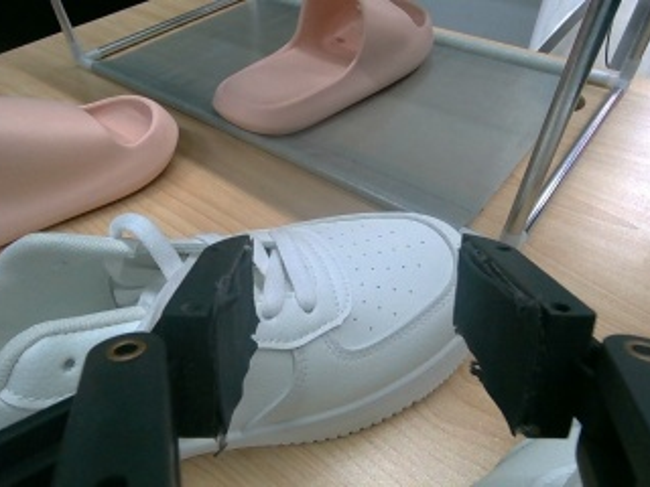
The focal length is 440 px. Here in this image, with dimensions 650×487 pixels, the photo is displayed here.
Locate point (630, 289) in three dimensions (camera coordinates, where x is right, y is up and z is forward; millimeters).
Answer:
(174, -26, 253)

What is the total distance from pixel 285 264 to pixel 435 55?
14.27 inches

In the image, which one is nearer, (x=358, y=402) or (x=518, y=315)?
(x=518, y=315)

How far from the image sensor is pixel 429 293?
7.38 inches

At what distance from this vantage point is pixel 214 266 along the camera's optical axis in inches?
3.40

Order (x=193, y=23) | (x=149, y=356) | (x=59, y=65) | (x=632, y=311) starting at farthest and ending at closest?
(x=193, y=23), (x=59, y=65), (x=632, y=311), (x=149, y=356)

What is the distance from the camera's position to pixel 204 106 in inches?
15.80

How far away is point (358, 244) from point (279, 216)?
114 mm

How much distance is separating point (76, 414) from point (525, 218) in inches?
9.37

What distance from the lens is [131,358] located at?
6.5 centimetres

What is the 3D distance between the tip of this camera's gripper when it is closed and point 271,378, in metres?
0.070

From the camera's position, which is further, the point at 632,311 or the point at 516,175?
the point at 516,175

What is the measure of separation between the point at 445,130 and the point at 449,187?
0.071 m

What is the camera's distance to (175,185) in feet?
1.083

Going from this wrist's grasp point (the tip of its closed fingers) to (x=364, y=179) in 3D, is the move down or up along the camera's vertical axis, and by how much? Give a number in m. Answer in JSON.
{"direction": "up", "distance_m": 0.053}

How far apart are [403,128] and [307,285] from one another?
0.768ft

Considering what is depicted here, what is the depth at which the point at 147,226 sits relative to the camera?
0.521 ft

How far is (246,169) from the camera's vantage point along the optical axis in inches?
13.37

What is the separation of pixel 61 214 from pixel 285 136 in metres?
0.175

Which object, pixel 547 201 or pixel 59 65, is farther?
pixel 59 65

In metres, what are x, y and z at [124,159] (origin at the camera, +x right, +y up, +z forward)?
(-0.139, 0.059, 0.304)

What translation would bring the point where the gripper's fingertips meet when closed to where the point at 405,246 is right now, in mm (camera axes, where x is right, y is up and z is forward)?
(29, 5, 89)

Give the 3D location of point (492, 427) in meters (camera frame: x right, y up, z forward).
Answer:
(0.077, -0.084, 0.203)

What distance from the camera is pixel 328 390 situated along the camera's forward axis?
0.172m

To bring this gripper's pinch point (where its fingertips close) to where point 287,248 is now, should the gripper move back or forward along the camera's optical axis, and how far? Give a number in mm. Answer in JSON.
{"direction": "forward", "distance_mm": 73}

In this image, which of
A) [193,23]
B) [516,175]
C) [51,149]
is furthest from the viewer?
[193,23]

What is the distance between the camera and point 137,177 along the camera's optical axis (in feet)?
1.027
